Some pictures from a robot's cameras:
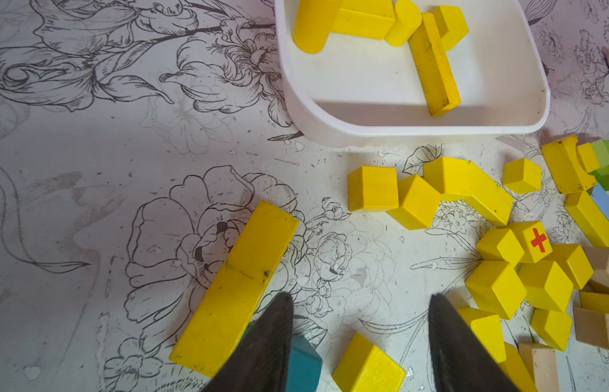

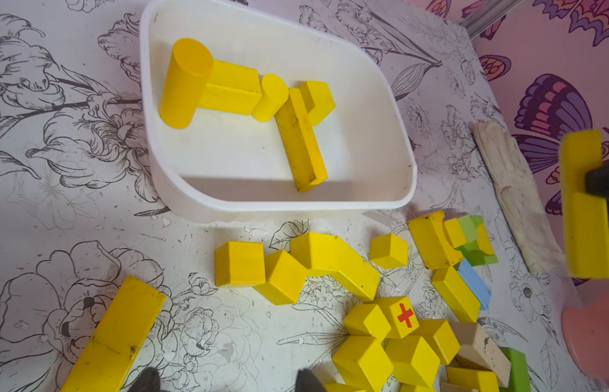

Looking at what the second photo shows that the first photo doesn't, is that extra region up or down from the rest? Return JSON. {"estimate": "up"}
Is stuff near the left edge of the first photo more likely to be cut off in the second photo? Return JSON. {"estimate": "yes"}
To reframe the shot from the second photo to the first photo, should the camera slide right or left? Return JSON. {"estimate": "left"}
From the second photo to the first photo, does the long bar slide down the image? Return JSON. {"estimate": "no"}
